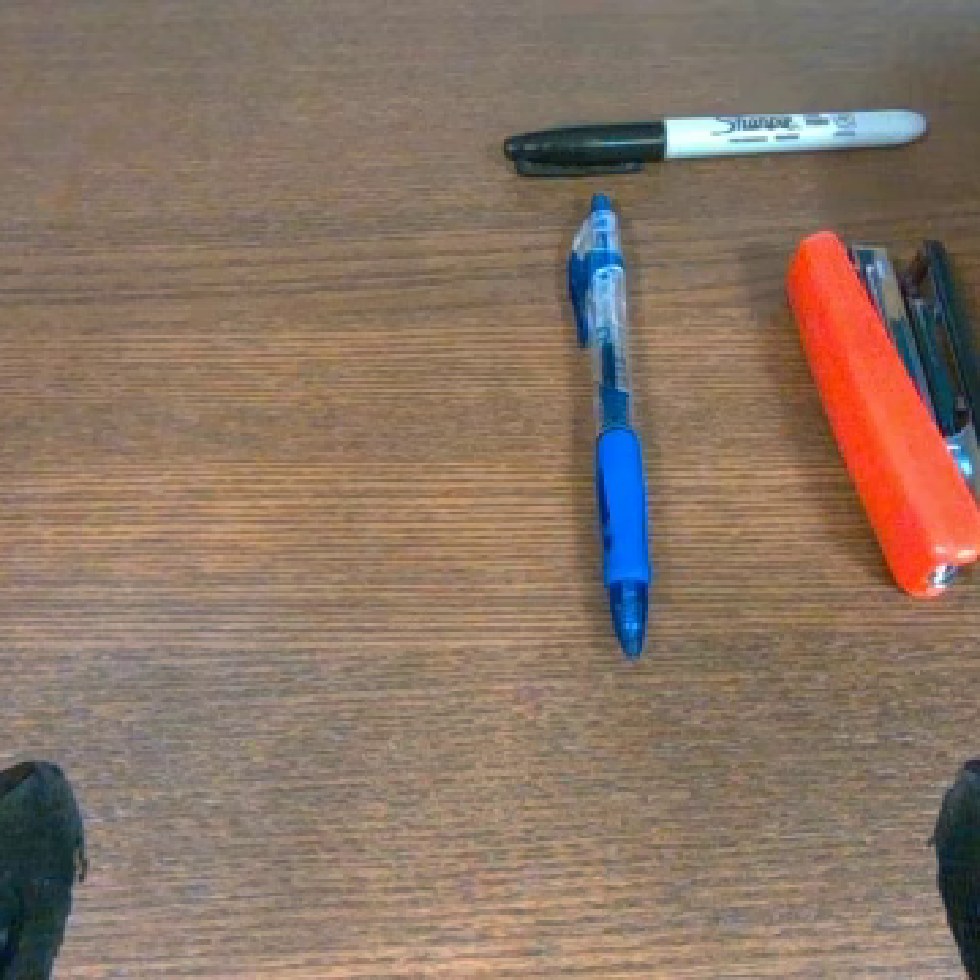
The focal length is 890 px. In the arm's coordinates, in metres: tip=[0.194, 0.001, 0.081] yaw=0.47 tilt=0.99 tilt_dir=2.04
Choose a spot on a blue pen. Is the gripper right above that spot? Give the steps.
Blue pen: at (600, 268)
Spot straight below the gripper: (515, 901)
Offset right in the image ≈ 0.023 m
Offset up in the image ≈ 0.163 m
Image right, in the arm's axes = (cos(yaw), sin(yaw)) = (cos(0.47), sin(0.47)) = (0.892, 0.453)
Image up, in the arm's axes = (-sin(yaw), cos(yaw)) = (-0.453, 0.892)
Move = offset right × image right + offset up × image up = 0.023 × (0.892, 0.453) + 0.163 × (-0.453, 0.892) = (-0.053, 0.156) m
New position = tip + move = (0.194, 0.001) + (-0.053, 0.156) = (0.141, 0.157) m
Distance to move = √((-0.053)² + 0.156²) = 0.165 m
Lined up (within 0.02 m)? 0.165 ≥ 0.02, so no
